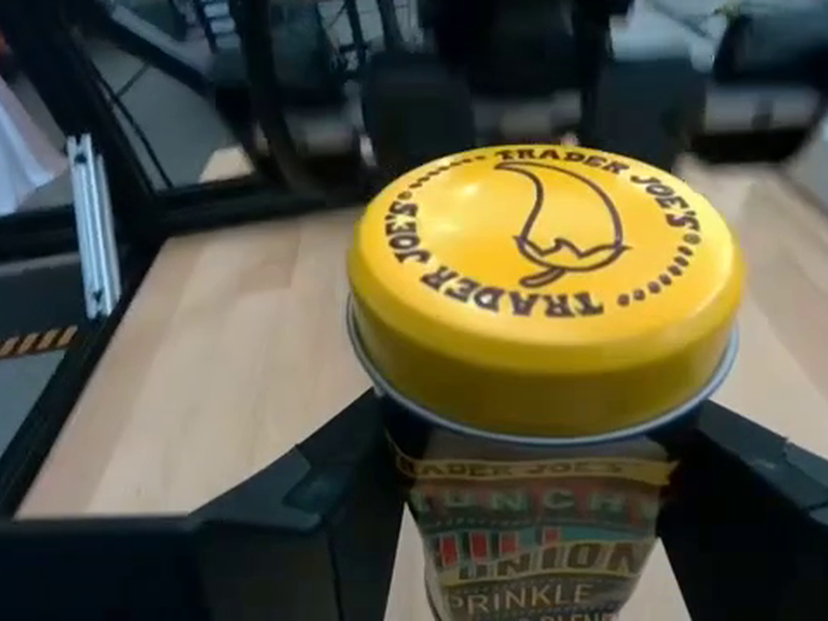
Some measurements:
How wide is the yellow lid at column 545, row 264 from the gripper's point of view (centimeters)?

4.2 cm.

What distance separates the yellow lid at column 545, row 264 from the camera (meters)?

0.059 m.

